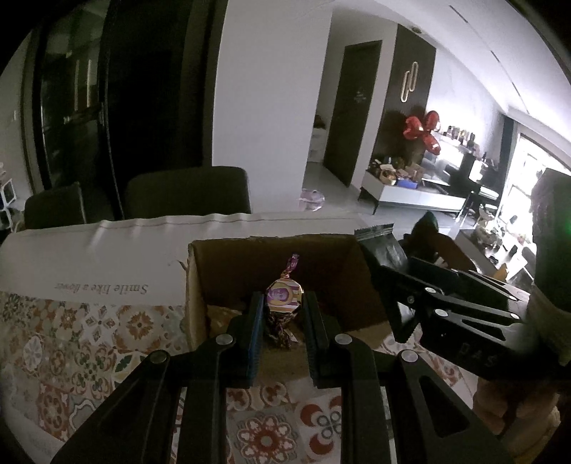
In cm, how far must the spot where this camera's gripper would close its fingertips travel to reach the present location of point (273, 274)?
18.3

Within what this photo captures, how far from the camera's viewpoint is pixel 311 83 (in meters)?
1.017

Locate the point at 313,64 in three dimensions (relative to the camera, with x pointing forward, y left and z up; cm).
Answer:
(93.6, -17.4, 101.8)

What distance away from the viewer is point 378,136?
6.837ft

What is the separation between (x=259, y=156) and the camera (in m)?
1.247

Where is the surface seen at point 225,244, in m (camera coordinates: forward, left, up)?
(0.259, 0.070, -0.002)

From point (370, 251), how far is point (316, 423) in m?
0.249

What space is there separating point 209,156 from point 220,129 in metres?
0.172

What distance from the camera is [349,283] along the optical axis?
1.078 ft

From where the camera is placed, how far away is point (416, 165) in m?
2.156

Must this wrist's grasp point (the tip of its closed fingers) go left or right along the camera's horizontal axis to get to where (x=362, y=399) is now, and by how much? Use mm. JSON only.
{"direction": "right", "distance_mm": 23}

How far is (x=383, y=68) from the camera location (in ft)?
5.450

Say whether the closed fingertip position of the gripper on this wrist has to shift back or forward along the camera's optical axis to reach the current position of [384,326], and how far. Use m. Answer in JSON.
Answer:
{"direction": "forward", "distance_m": 0.070}

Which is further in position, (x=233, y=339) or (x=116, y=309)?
(x=116, y=309)

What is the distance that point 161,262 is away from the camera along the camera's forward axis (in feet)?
1.346

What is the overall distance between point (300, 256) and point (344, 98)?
3.220m

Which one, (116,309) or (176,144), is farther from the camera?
(176,144)

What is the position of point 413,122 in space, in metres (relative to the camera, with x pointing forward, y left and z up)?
(1.874, -1.460, 1.348)

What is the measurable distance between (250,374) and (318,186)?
9.021ft

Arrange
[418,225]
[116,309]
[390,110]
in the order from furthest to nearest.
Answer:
1. [390,110]
2. [418,225]
3. [116,309]

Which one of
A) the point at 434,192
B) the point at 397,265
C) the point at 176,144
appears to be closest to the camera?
the point at 397,265

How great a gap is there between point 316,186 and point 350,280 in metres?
2.505

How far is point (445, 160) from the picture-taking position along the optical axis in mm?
2395

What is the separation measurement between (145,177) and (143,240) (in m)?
0.191

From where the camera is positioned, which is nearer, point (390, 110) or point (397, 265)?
point (397, 265)

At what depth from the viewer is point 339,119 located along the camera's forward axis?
9.164 ft

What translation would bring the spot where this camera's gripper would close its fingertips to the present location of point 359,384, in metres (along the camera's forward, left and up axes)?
(-0.076, -0.024, -0.009)
